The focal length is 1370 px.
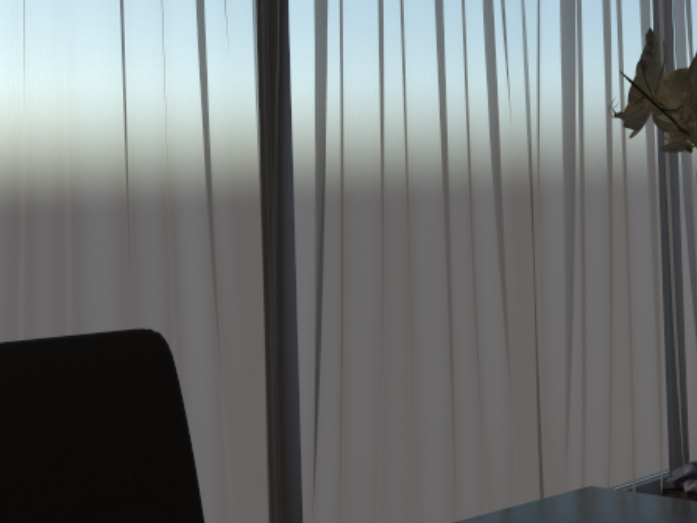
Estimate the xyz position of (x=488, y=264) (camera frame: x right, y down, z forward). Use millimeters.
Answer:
(435, 13, 4349)

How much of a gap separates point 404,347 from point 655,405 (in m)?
1.29

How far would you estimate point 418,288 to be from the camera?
13.7 feet

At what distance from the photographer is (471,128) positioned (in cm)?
434

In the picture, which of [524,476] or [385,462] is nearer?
[385,462]

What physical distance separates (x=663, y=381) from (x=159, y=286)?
2226 mm

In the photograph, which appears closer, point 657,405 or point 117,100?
point 117,100

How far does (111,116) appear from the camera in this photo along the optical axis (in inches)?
135

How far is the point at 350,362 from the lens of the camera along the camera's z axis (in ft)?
13.1

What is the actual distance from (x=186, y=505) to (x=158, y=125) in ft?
6.73

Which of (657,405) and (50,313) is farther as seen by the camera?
(657,405)

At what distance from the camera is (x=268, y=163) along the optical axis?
3760 mm

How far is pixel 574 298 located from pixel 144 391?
3.23 meters

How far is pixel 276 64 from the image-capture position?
3779 mm

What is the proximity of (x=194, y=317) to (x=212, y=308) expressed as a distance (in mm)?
53

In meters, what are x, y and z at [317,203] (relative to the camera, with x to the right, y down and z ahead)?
(-0.08, -0.16, 3.82)

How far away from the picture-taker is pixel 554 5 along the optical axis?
4569 millimetres

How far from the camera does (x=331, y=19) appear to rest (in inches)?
154

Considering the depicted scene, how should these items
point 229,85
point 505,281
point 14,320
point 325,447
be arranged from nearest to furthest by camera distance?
point 14,320 → point 229,85 → point 325,447 → point 505,281

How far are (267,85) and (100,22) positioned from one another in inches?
20.0

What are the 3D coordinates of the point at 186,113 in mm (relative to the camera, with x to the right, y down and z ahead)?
(-395, -373, 3588)

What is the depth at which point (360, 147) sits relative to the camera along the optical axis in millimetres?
3995

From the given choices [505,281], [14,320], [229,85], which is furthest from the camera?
[505,281]
